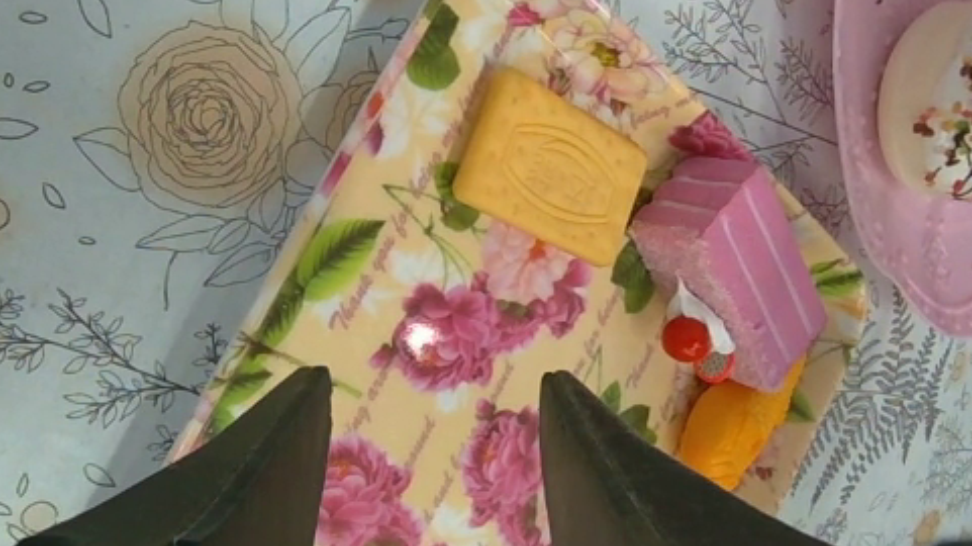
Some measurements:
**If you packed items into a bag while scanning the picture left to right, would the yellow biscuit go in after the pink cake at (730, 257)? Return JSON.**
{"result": "no"}

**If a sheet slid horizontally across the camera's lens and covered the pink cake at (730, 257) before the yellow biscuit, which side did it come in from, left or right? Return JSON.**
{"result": "right"}

